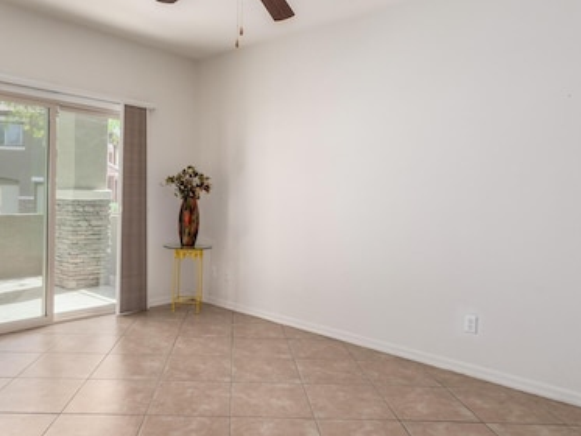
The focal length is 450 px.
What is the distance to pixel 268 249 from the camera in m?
4.48

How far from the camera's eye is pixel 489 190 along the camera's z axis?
325 cm

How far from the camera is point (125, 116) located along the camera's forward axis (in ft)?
14.1

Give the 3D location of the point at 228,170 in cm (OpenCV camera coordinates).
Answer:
(-70, -52, 479)

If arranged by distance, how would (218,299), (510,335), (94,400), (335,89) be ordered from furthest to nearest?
1. (218,299)
2. (335,89)
3. (510,335)
4. (94,400)

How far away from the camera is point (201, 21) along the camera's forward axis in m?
3.83

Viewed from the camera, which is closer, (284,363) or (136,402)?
(136,402)

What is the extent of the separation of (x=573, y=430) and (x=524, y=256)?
40.0 inches

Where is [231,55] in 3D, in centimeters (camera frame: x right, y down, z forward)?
(-66, -177, 471)

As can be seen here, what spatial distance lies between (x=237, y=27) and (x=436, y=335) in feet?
10.2

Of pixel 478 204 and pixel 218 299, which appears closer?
pixel 478 204

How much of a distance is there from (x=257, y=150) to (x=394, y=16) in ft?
5.71

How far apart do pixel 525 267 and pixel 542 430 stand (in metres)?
0.98

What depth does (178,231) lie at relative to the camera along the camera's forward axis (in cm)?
482

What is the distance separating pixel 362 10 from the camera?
3.69 m

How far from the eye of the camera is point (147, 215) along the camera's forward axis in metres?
4.57

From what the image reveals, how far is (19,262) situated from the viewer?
144 inches

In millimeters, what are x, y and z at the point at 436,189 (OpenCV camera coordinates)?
(1063, -224, 3475)

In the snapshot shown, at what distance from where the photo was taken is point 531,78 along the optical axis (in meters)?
3.07

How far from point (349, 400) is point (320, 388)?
223 millimetres

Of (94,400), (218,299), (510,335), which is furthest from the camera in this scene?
(218,299)

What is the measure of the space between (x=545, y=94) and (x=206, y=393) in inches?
112

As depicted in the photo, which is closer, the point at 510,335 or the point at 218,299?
the point at 510,335
